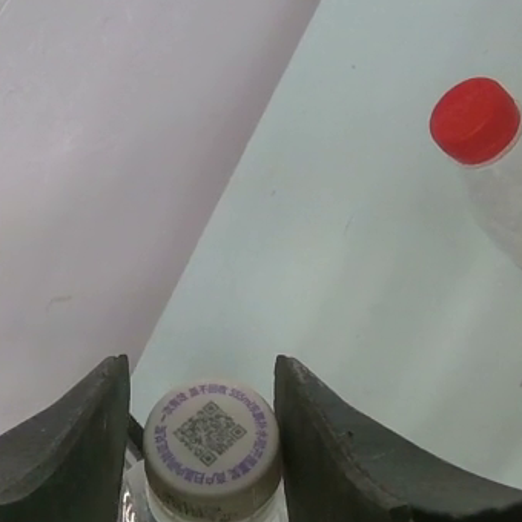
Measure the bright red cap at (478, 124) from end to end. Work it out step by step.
True span ~ 3.2 cm
Endpoints: (447, 93), (503, 149)
Span in pixels = sqrt((503 - 447)**2 + (149 - 93)**2) = 79 px
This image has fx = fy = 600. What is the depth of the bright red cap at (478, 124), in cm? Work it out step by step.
Distance from the camera = focal length * true span / span in pixels = 600 * 3.2 / 79 = 24.3 cm
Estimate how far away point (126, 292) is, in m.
0.84
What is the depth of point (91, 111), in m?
0.75
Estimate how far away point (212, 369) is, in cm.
68.5
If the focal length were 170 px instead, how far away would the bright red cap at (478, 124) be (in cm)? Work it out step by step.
Distance from the camera = focal length * true span / span in pixels = 170 * 3.2 / 79 = 6.9 cm
